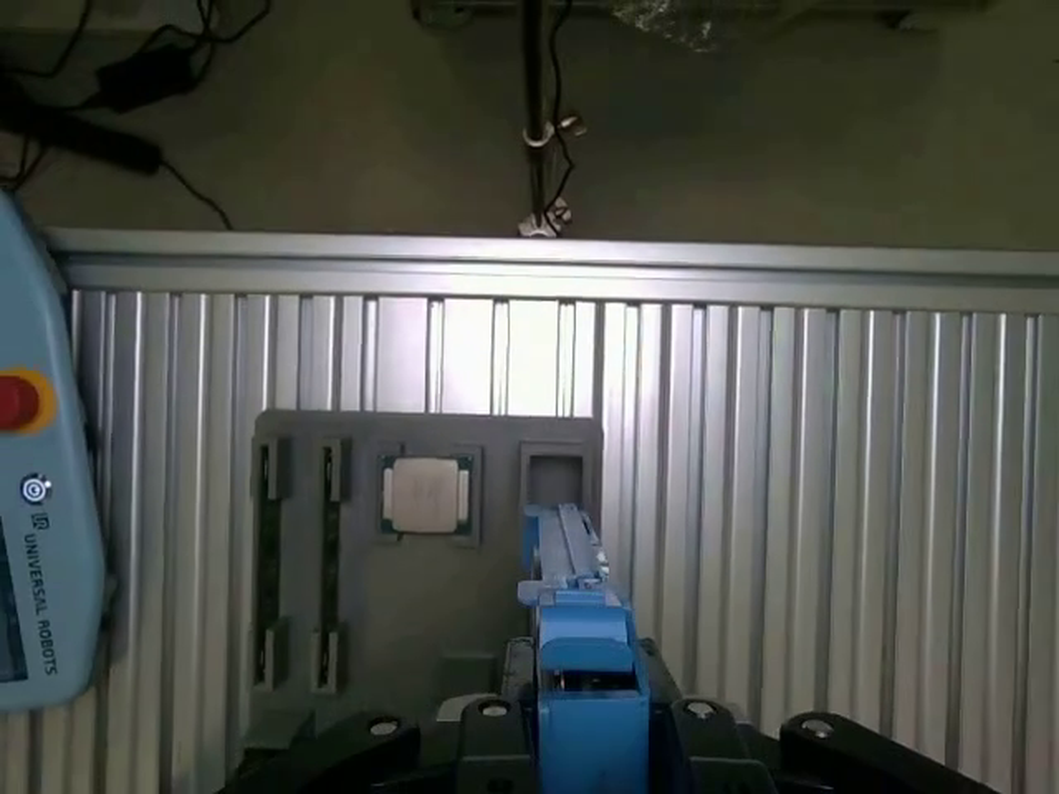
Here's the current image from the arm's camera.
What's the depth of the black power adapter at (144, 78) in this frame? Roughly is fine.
approx. 48 inches
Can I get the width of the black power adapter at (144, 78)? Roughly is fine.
approx. 4 inches
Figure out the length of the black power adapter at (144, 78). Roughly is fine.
approx. 7 inches
